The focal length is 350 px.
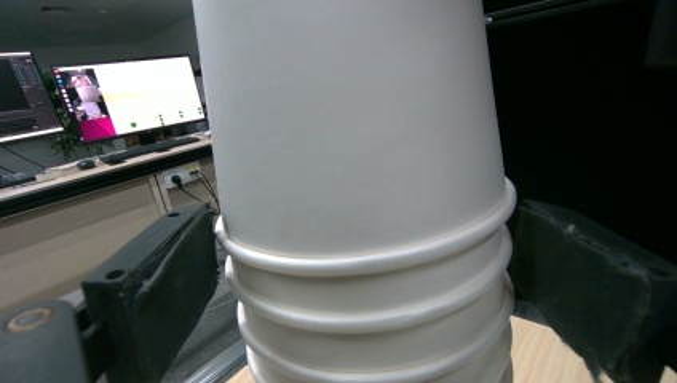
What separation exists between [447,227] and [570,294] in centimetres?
3.7

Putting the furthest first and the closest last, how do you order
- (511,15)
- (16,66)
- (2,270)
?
(16,66) → (2,270) → (511,15)

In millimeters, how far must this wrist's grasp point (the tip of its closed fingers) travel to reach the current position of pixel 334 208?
55

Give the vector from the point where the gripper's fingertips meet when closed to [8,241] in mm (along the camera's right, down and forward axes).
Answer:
(-1091, 156, 1015)

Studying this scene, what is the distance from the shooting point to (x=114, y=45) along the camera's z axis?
5.67 metres

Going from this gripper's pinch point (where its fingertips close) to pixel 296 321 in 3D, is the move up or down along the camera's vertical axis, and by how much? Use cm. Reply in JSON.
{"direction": "down", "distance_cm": 1.7}

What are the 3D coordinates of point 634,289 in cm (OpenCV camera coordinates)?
(5.3, 1.8, 6.2)

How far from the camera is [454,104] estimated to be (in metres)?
0.06

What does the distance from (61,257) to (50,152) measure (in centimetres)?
240.1

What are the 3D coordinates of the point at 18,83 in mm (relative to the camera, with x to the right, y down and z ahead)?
(-1298, -439, 1396)

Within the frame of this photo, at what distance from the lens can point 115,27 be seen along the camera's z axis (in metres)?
5.07

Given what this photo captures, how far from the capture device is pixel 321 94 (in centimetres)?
5.6

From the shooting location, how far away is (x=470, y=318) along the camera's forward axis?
2.69 inches

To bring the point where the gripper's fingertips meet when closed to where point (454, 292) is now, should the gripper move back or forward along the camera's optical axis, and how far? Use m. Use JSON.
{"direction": "back", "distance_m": 0.049}

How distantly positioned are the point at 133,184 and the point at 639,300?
1.59m

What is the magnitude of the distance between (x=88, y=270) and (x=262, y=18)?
159.1cm

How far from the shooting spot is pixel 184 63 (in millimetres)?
1727

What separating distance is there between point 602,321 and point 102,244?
1.60m

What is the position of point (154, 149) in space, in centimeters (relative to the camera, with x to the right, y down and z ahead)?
(-84.8, -19.7, 158.5)

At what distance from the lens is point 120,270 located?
0.06 meters

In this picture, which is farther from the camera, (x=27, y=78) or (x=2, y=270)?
(x=27, y=78)

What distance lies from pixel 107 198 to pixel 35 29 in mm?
5457

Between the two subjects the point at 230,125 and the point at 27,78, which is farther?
the point at 27,78

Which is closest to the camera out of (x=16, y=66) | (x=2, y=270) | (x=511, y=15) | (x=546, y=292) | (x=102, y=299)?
(x=102, y=299)

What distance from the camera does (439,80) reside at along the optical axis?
2.30 inches

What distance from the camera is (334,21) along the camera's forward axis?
53 mm

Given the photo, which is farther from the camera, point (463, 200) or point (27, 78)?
point (27, 78)
